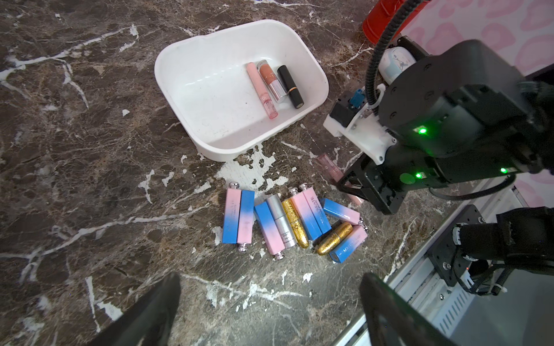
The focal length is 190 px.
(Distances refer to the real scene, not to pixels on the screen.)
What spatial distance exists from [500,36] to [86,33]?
86.6cm

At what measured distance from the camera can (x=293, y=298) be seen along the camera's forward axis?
0.920 feet

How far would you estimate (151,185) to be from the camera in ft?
0.864

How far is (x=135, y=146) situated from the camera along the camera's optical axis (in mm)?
270

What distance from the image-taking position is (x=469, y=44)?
0.128 m

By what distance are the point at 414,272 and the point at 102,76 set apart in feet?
1.966

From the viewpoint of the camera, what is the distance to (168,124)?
29.3cm

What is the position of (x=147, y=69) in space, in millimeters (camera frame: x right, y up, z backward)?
(-194, 152, -306)

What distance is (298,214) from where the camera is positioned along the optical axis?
30.1 centimetres

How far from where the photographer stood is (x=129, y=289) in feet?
0.746

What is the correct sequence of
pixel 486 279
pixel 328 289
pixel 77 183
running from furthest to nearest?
1. pixel 486 279
2. pixel 328 289
3. pixel 77 183

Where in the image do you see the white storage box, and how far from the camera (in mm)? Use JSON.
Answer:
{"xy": [210, 98], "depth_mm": 322}

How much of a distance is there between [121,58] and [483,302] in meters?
0.769

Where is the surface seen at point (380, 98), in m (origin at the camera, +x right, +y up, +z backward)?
(0.127, 0.080, -0.224)

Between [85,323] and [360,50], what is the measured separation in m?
0.675

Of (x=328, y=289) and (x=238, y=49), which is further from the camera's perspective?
(x=238, y=49)

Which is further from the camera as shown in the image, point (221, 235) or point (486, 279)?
point (486, 279)

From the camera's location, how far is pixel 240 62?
0.353 metres

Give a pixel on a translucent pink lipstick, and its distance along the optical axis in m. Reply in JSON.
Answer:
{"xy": [329, 167], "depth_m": 0.362}
